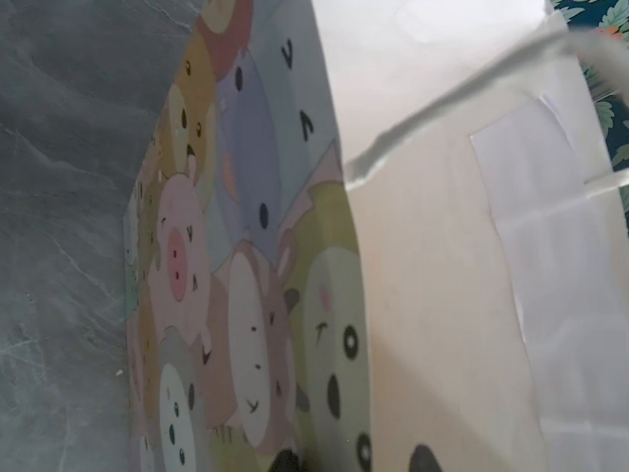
**Question:** How far do you reckon point <90, 450> is from point <79, 162>? In millimetres, please.
**Answer:** ~177 mm

**Question:** How far do you reckon point <38, 395> is from point <110, 339>? In millimetres, please.
**Answer:** ~46 mm

**Question:** How far do you reckon point <51, 244> is from point <184, 74>? In millimetres, please.
**Answer:** ~235 mm

**Question:** Tell me the distance between the camera and point <90, 450>. In millimetres, please.
**Answer:** ~278 mm

**Question:** Find the depth of point <38, 395>. In millimetres, please.
**Answer:** ~273 mm

**Question:** Can you see whether point <184, 74> or point <79, 162> is farther from the camera?
**Answer:** point <79, 162>

**Question:** Which is closer to where the photo was taken from, point <176, 107> or point <51, 244>?
**Answer:** point <176, 107>

**Question:** Point <110, 339> — depth? In millimetres, please.
**Answer:** ~296 mm

